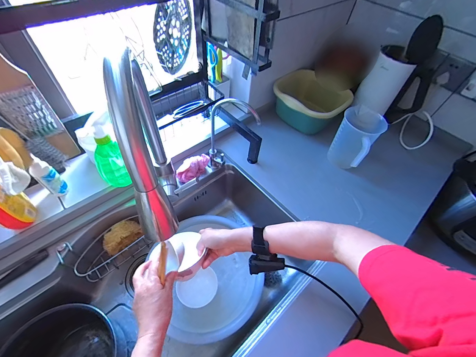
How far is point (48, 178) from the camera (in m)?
0.504
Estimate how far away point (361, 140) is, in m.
0.626
